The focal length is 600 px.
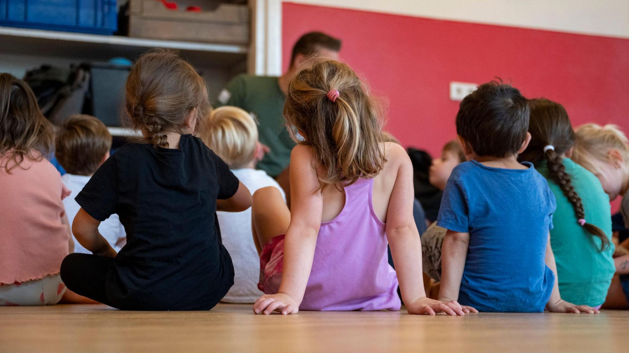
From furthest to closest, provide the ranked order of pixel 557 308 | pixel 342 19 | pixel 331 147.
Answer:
pixel 342 19, pixel 557 308, pixel 331 147

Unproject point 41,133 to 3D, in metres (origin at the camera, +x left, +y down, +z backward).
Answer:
(0.77, -0.12, -1.69)

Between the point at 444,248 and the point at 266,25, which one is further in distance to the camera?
the point at 266,25

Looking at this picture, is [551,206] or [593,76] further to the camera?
[593,76]

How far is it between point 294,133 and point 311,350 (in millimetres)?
736

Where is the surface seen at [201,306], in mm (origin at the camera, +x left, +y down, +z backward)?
(258, 297, -1366)

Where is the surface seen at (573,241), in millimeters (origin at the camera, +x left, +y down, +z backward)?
(-729, 182, -1685)

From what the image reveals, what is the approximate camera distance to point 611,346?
790 mm

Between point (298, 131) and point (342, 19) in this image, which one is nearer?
point (298, 131)

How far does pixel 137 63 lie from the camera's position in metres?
1.38

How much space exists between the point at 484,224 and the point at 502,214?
2.0 inches

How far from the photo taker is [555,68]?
4027mm

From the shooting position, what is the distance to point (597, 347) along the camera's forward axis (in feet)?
2.52

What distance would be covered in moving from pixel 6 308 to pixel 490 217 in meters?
1.21

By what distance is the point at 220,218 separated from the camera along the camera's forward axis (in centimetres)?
189

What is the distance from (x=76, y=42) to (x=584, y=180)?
2.58 m

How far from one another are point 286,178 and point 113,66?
1.37 meters

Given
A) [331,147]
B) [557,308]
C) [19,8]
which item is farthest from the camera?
[19,8]

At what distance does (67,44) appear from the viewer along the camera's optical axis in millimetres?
3193

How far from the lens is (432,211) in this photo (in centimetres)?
287

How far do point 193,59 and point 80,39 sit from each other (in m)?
0.64

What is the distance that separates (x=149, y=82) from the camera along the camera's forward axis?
1.35 m

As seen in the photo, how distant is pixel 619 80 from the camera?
4.11m
